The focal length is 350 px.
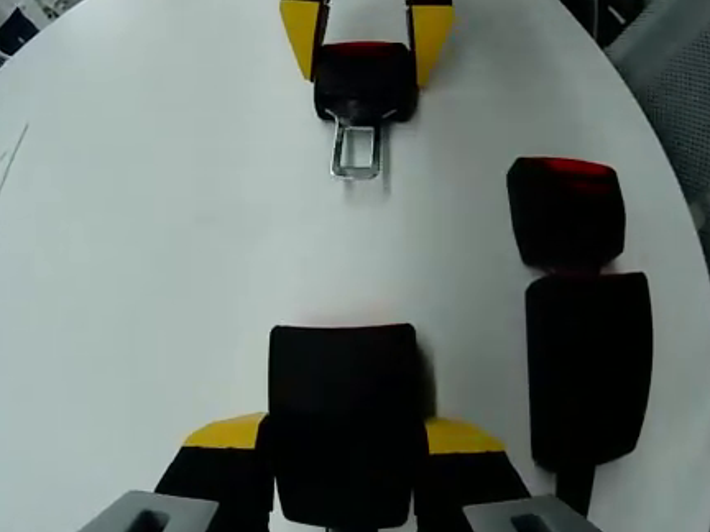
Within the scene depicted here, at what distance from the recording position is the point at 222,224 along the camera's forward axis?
0.167 m

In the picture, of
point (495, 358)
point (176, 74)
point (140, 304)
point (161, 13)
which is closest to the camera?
point (495, 358)

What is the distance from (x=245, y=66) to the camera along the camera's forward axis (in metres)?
0.203

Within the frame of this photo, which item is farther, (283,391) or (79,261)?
(79,261)

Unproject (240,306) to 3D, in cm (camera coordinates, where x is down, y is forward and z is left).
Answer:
(1.9, 15.3, 5.2)

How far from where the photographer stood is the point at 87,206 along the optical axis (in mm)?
184

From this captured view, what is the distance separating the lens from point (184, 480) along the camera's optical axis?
0.207 feet

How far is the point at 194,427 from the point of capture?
0.451 feet

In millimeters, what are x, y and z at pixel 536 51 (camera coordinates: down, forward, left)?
(-147, 185, -129)

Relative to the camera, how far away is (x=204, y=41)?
22.2 cm

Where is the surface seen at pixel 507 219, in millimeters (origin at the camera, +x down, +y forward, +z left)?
(-21, 152, -72)

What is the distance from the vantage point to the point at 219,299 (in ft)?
0.507

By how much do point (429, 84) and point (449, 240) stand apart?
0.098m

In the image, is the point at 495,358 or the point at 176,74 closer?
the point at 495,358

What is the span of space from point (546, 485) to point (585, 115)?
20.3cm

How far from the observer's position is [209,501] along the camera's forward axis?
2.24 inches

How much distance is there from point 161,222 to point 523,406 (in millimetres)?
202

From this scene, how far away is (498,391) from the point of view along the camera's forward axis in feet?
0.428

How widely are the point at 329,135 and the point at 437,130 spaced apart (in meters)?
0.058

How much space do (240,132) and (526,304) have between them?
0.172 metres

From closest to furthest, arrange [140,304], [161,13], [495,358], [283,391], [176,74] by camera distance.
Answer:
[283,391]
[495,358]
[140,304]
[176,74]
[161,13]

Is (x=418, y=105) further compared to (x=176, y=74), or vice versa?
(x=176, y=74)

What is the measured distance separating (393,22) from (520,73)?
0.316ft
